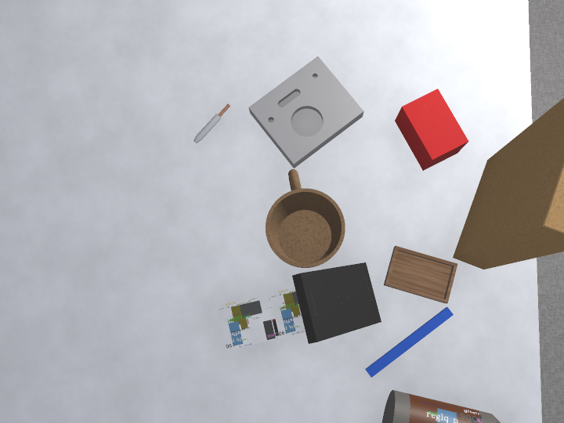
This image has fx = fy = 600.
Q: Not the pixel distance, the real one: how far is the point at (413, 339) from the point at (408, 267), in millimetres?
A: 77
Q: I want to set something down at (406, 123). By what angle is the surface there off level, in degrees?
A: 89
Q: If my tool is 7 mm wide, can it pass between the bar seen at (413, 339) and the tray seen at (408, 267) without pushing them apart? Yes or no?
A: no
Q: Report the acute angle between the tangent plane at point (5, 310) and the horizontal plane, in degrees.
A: 0
